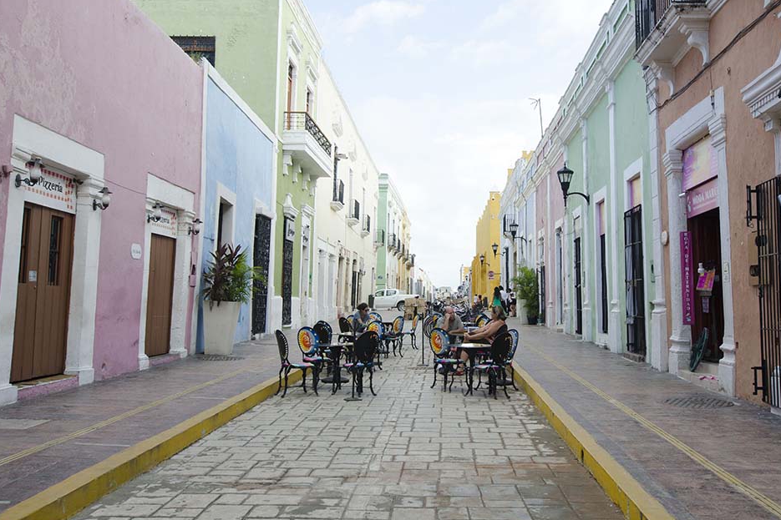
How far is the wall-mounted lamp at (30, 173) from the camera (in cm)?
799.2
